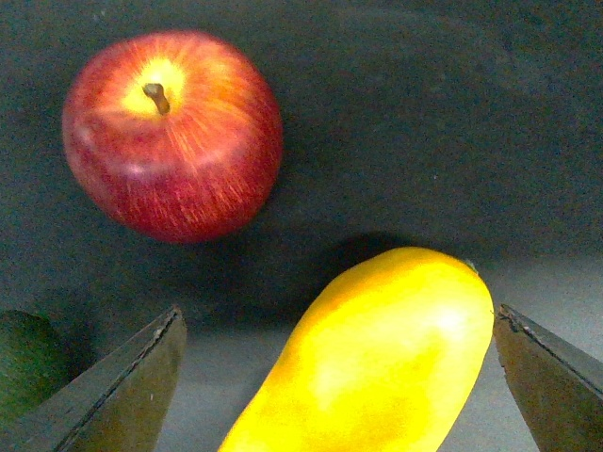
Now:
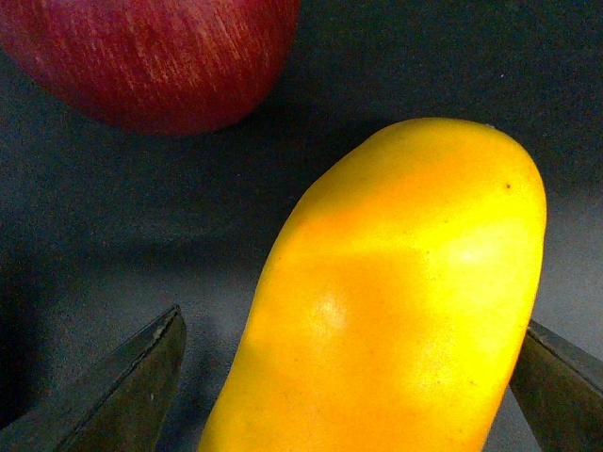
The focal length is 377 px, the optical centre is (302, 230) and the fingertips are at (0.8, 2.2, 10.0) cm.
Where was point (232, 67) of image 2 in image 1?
[237, 206]
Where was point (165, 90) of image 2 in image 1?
[195, 224]
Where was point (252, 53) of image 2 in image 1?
[250, 196]
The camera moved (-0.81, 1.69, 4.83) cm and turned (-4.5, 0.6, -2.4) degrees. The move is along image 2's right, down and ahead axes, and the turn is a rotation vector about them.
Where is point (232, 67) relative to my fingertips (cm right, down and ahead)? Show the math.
Match in image 1: (237, 206)
Lens distortion: small
Corrected for the turn = (237, 206) rotated by (4.5, -0.6, 2.4) degrees = (234, 173)
Shift in y = 173 - 67 = 106 px
Pixels from centre = 173 - 230 = -57 px
Depth = (focal length * move down - pixels from centre * move ahead) / shift = (377 * 1.69 - (-57) * 4.83) / 106 = (637.13 - (-275.31)) / 106 = 912.44 / 106 = 8.6 cm
Right of the camera = (x - centre x) * depth / focal length = (232 - 302) * 8.6 / 377 = -1.6 cm
Down from the camera = (y - centre y) * depth / focal length = (67 - 230) * 8.6 / 377 = -3.7 cm
From the fingertips = (right, down, depth) - fingertips = (-1.6, -3.7, 8.6) - (0.8, 2.2, 10.0) = (-2.4, -5.9, -1.4) cm
Would the fingertips close on that exact spot? no
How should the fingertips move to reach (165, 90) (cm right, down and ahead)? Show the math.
Match in image 1: (195, 224)
Lens distortion: small
Corrected for the turn = (195, 224) rotated by (4.5, -0.6, 2.4) degrees = (191, 190)
Shift in y = 190 - 90 = 100 px
Pixels from centre = 190 - 230 = -40 px
Depth = (focal length * move down - pixels from centre * move ahead) / shift = (377 * 1.69 - (-40) * 4.83) / 100 = (637.13 - (-193.2)) / 100 = 830.33 / 100 = 8.3 cm
Right of the camera = (x - centre x) * depth / focal length = (165 - 302) * 8.3 / 377 = -3.0 cm
Down from the camera = (y - centre y) * depth / focal length = (90 - 230) * 8.3 / 377 = -3.1 cm
From the fingertips = (right, down, depth) - fingertips = (-3.0, -3.1, 8.3) - (0.8, 2.2, 10.0) = (-3.8, -5.3, -1.7) cm
Would the fingertips close on that exact spot? no
